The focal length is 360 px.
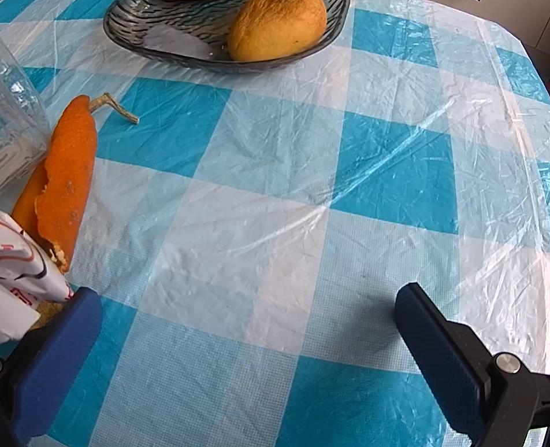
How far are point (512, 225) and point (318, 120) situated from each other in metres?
0.10

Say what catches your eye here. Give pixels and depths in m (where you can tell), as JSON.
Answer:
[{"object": "glass dish", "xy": [134, 19]}, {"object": "blue check tablecloth", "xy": [365, 181], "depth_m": 0.140}, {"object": "orange peel", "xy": [65, 175], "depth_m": 0.105}]

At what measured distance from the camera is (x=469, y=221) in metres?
0.13

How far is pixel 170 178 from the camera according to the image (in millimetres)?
136

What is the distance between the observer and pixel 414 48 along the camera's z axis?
0.19 m

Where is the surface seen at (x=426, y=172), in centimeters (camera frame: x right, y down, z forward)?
(6.6, -2.1, 14.4)

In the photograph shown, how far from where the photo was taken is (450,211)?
0.13 meters

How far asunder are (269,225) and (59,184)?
0.246 ft

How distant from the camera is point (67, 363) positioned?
0.08m

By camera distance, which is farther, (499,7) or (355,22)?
(499,7)

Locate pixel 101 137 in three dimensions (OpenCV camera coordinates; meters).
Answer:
(-0.079, -0.038, 0.145)

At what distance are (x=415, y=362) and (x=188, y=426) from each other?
7.4 cm

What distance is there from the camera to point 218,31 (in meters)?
0.18

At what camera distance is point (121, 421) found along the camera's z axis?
9.1cm

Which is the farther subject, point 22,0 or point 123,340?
point 22,0

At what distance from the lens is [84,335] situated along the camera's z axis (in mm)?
91

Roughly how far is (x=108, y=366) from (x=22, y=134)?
8.3cm

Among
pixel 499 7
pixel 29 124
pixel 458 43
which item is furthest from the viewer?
pixel 499 7
